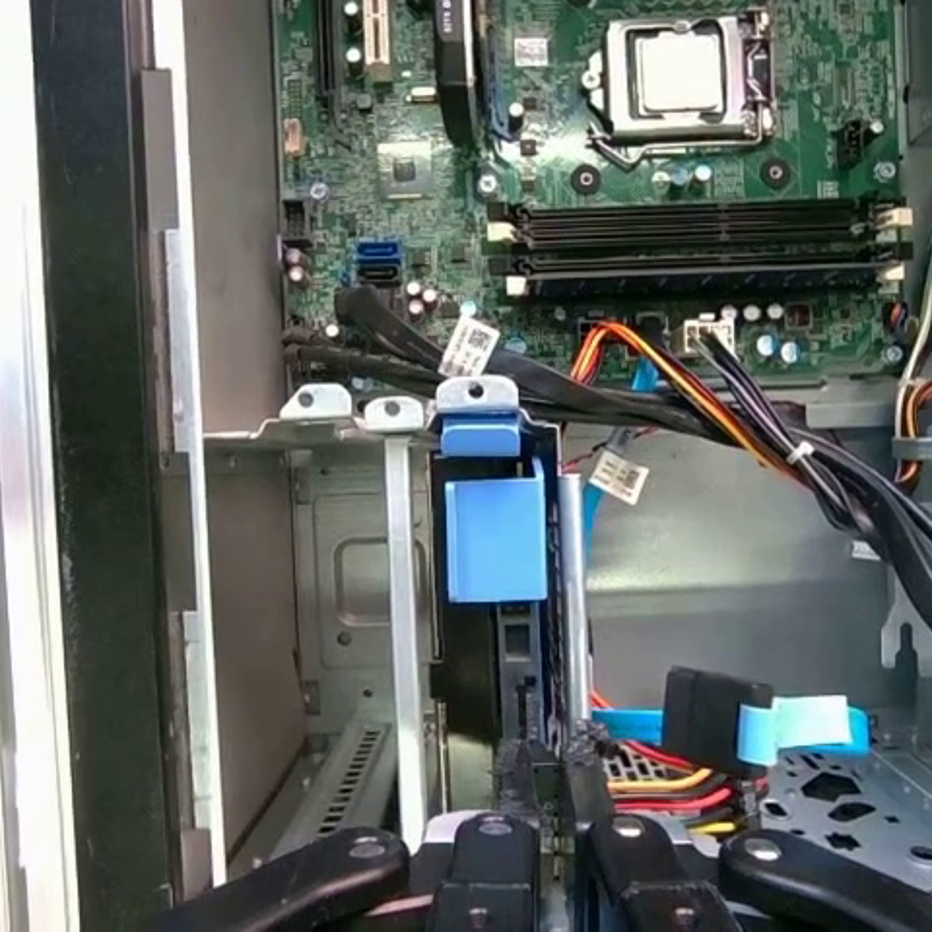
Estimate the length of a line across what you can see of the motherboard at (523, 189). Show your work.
Actual size: about 24.3 cm
Opposite edges: (284, 189), (899, 189)
Size in the image = 899 - 284 = 615 px
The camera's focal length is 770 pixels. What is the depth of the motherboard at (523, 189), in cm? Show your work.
Depth = focal length * actual size / size in the image = 770 * 24.3 / 615 = 30.4 cm
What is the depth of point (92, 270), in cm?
14.5
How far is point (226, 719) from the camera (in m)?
0.212
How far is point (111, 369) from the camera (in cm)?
14.5
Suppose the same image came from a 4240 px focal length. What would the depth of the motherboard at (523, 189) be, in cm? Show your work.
Depth = focal length * actual size / size in the image = 4240 * 24.3 / 615 = 167.5 cm
